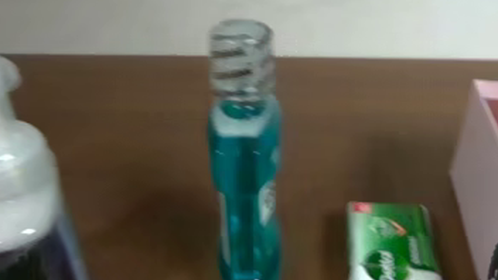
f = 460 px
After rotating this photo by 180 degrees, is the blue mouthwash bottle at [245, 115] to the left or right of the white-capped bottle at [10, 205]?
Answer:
left
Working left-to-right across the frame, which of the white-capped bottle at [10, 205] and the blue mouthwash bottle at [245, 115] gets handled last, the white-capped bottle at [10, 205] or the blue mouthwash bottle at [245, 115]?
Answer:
the blue mouthwash bottle
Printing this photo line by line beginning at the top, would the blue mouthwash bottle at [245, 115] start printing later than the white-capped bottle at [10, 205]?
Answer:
no
